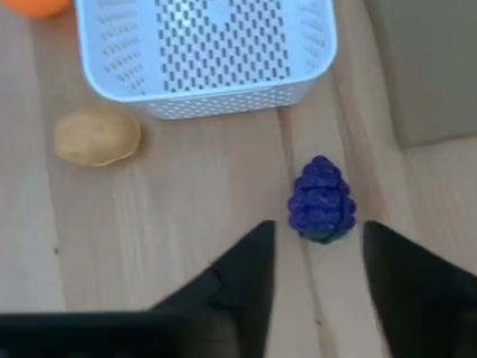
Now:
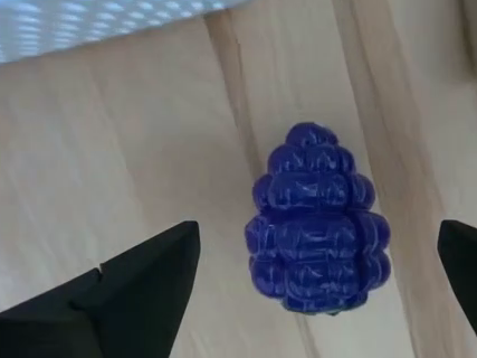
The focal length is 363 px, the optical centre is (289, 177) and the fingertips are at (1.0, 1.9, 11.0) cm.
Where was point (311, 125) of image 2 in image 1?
[323, 157]
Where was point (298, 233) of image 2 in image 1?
[315, 195]
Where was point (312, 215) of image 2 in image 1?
[321, 190]
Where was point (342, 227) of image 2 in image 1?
[334, 195]
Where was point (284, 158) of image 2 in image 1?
[310, 168]
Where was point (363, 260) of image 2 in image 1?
[343, 211]
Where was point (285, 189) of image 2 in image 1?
[310, 178]
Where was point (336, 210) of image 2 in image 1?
[332, 188]
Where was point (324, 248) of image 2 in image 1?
[326, 202]
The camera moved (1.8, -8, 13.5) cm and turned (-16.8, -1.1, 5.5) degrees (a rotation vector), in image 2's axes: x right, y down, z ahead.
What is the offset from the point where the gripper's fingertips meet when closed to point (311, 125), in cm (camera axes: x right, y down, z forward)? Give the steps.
Match in image 1: (323, 157)
Lens distortion: small
Without the rotation = (323, 157) rotated by (16.8, 1.1, -5.5) degrees = (325, 41)
Parallax in y = 41 - 125 = -84 px
Pixels from centre = 41 - 177 = -136 px
Depth = (focal length · move down - pixels from centre · move ahead) / parallax = (363 · (-8) - (-136) · 13.5) / (-84) = (-2904 - (-1836)) / (-84) = -1068 / (-84) = 12.7 cm
Right of the camera = (x - centre x) · depth / focal length = (311 - 289) · 12.7 / 363 = 0.8 cm
Down from the camera = (y - centre y) · depth / focal length = (125 - 177) · 12.7 / 363 = -1.8 cm
Offset = (right, down, depth) - fingertips = (0.8, -1.8, 12.7) - (1.0, 1.9, 11.0) = (-0.2, -3.7, 1.7) cm
Between the fingers? no
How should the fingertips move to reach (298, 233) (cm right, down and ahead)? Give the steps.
Match in image 1: (315, 195)
Lens distortion: small
Without the rotation = (315, 195) rotated by (16.8, 1.1, -5.5) degrees = (319, 84)
Parallax in y = 84 - 233 = -149 px
Pixels from centre = 84 - 177 = -93 px
Depth = (focal length · move down - pixels from centre · move ahead) / parallax = (363 · (-8) - (-93) · 13.5) / (-149) = (-2904 - (-1255.5)) / (-149) = -1648.5 / (-149) = 11.1 cm
Right of the camera = (x - centre x) · depth / focal length = (298 - 289) · 11.1 / 363 = 0.3 cm
Down from the camera = (y - centre y) · depth / focal length = (233 - 177) · 11.1 / 363 = 1.7 cm
Offset = (right, down, depth) - fingertips = (0.3, 1.7, 11.1) - (1.0, 1.9, 11.0) = (-0.7, -0.2, 0.1) cm
Between the fingers? yes
